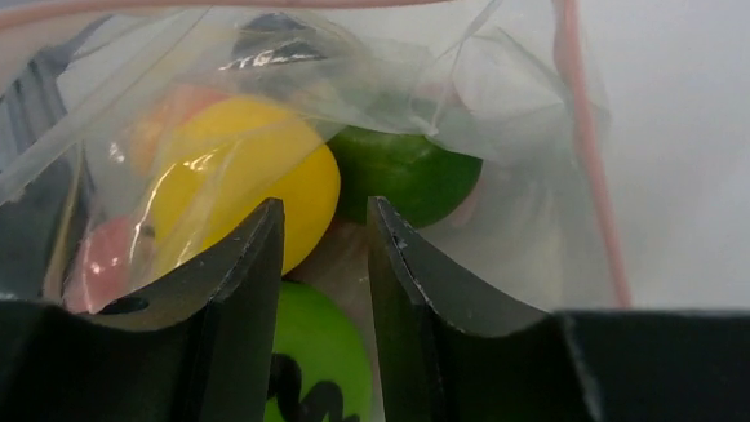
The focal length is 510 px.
Operator: what's the forward distance to the zip-top bag at (492, 83) from the fingertips along the approach axis
Robot: 10.1 centimetres.
Operator: In this picture, the zip-top bag at (492, 83) is left of the gripper or right?
Robot: Right.
